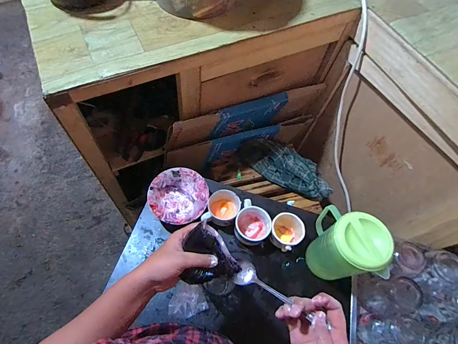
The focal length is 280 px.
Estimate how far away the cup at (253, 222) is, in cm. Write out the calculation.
Edge pixels: (249, 199), (249, 245)
Real size ≈ 11.6 cm
Size in the image = 245 - 199 = 46 px
Distance = focal length × real size / size in the image = 280 × 11.6 / 46 = 70.6 cm
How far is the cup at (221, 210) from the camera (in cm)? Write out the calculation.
Edge pixels: (231, 190), (215, 224)
Real size ≈ 9.5 cm
Size in the image = √((231 - 215)² + (224 - 190)²) = 38 px
Distance = focal length × real size / size in the image = 280 × 9.5 / 38 = 70.0 cm
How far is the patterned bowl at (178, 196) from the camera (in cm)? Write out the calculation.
Edge pixels: (146, 196), (209, 196)
Real size ≈ 16.4 cm
Size in the image = 209 - 146 = 63 px
Distance = focal length × real size / size in the image = 280 × 16.4 / 63 = 72.9 cm
